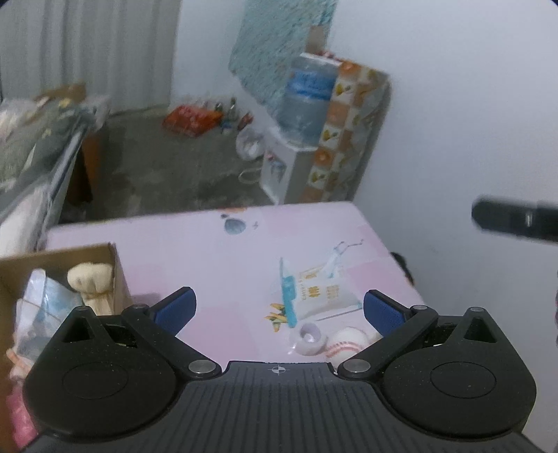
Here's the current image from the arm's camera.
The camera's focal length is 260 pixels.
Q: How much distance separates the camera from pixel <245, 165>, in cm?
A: 161.6 centimetres
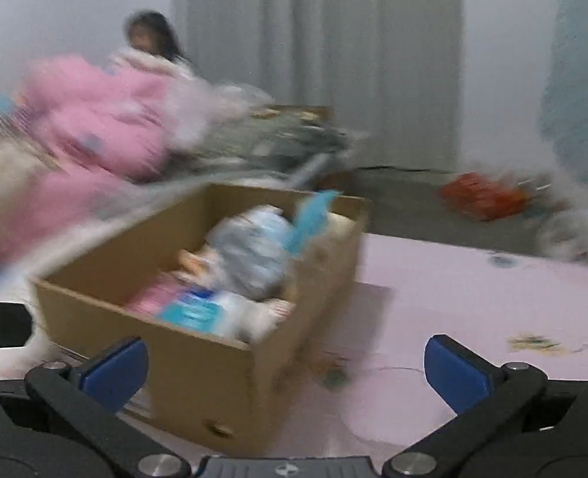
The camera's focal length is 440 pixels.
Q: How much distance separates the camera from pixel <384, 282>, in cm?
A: 55.3 centimetres
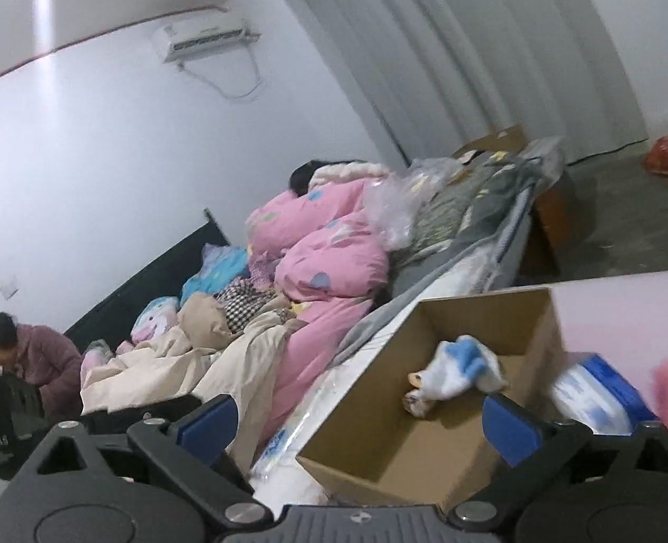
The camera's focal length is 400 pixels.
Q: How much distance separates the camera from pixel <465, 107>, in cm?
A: 269.6 centimetres
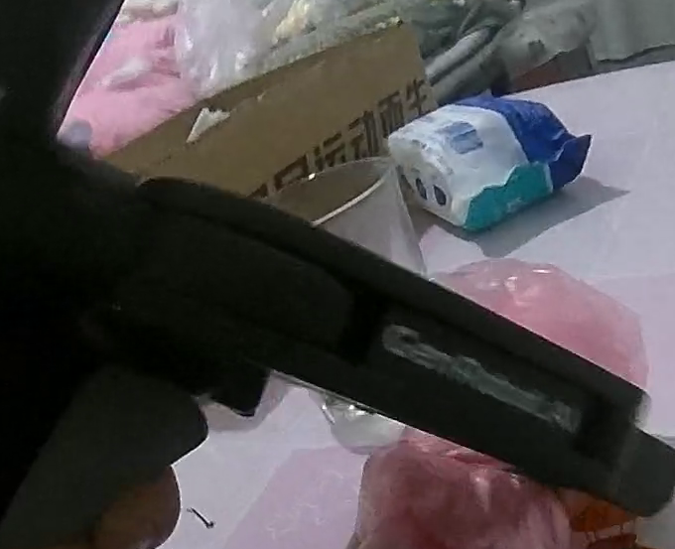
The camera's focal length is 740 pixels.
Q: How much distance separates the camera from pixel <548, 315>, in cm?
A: 17.5 centimetres
